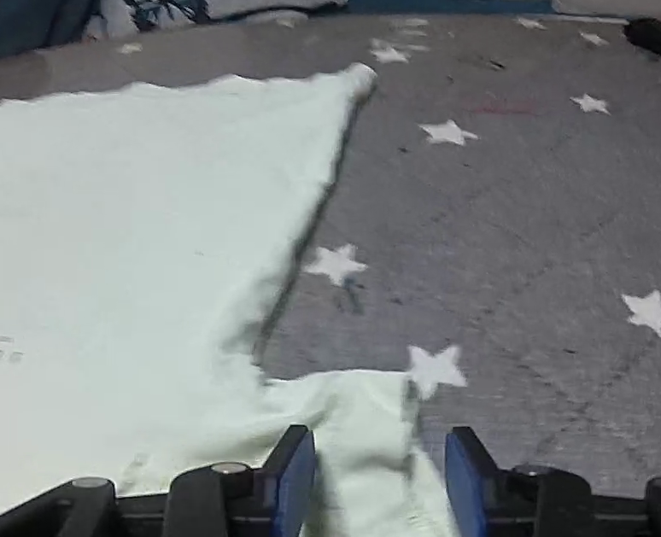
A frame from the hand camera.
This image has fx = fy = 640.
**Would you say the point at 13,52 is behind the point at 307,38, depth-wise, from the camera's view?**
yes

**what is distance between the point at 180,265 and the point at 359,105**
about 166 millimetres

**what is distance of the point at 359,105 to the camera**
about 368 millimetres

